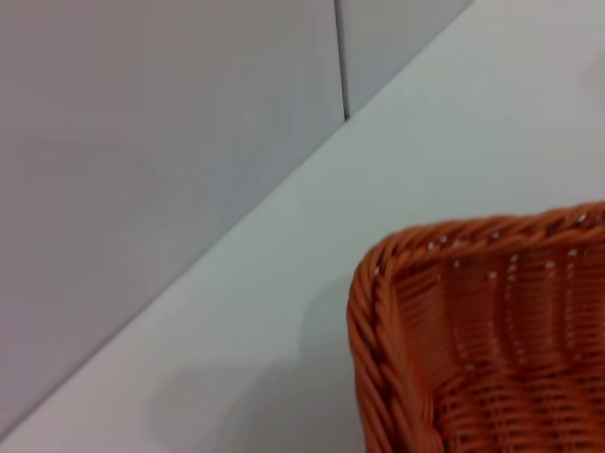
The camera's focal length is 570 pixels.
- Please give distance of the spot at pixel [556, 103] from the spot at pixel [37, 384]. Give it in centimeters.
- 36.2 centimeters.
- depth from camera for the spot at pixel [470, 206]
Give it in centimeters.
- 35.2 centimeters.
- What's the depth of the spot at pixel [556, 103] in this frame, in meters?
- 0.391 meters.
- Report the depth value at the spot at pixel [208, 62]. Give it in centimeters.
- 25.8 centimeters.
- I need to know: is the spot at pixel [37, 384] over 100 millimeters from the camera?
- Yes.
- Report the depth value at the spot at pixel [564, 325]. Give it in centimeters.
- 27.9 centimeters.
